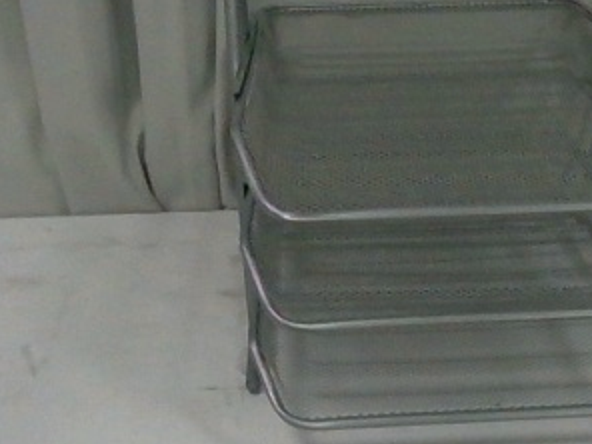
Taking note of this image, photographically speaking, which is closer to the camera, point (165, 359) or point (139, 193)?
point (165, 359)

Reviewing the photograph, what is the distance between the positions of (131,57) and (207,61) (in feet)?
0.222

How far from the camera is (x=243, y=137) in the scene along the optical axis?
41.1 cm

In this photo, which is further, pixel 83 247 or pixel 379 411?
pixel 83 247

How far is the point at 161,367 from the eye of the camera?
1.813 feet

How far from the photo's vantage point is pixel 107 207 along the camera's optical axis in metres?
0.755

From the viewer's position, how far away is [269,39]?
687mm

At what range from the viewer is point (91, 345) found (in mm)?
577

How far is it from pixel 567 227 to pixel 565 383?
0.672 feet

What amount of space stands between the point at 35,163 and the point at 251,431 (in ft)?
1.203

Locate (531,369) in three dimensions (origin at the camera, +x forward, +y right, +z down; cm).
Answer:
(53.7, 16.1, 10.1)

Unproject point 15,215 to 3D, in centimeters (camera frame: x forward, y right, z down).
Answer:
(76.4, -26.8, -0.6)

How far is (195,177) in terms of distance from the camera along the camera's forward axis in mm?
733

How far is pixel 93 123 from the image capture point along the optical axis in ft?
2.271

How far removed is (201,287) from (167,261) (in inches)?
2.23

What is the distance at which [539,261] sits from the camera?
0.646m

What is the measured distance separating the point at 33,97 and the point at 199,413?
344 millimetres

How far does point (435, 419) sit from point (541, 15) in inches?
14.73

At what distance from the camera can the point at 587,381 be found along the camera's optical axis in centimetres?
52.5

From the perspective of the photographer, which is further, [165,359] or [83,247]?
[83,247]

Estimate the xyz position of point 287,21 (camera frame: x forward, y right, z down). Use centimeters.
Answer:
(68.6, -0.8, -16.9)
